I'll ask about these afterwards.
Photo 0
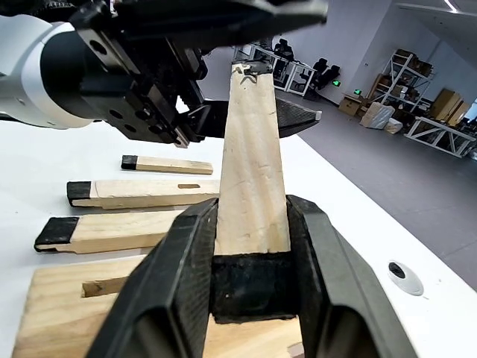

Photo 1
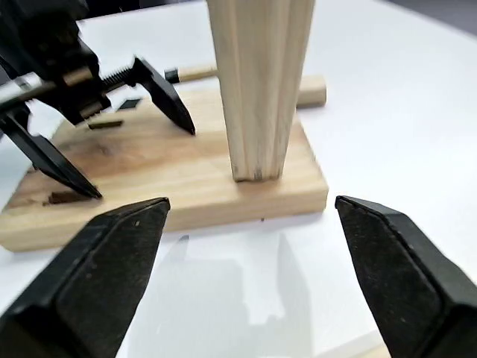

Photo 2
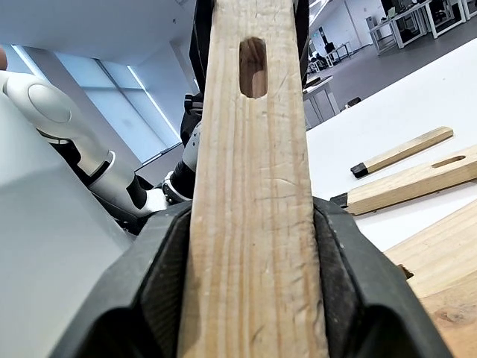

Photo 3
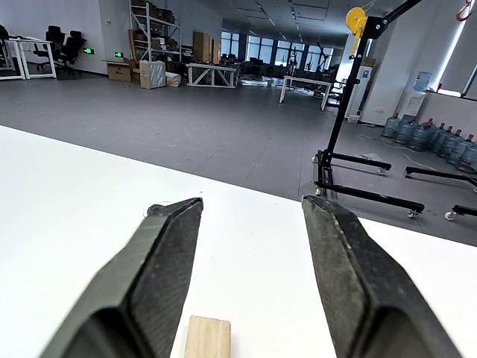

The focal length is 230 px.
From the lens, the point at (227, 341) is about 18.1 centimetres away.
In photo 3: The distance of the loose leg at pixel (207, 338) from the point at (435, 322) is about 17.6 centimetres.
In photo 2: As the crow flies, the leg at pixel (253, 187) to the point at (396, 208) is 24.2 centimetres.
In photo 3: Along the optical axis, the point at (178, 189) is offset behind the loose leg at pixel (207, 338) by 21.0 centimetres.
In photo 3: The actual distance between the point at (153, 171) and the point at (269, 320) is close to 33.3 centimetres.
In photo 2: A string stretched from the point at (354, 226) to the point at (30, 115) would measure 31.6 centimetres.
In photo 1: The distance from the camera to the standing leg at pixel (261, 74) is 10.8 centimetres.
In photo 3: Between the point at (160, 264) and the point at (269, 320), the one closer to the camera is the point at (160, 264).
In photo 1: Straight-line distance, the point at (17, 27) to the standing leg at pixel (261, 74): 15.2 centimetres.
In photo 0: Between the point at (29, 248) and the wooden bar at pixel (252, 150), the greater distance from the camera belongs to the point at (29, 248).
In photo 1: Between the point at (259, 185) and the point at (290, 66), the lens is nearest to the point at (290, 66).
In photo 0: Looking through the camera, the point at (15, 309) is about 17.4 centimetres away.
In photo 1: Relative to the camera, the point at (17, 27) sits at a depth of 13.1 centimetres.
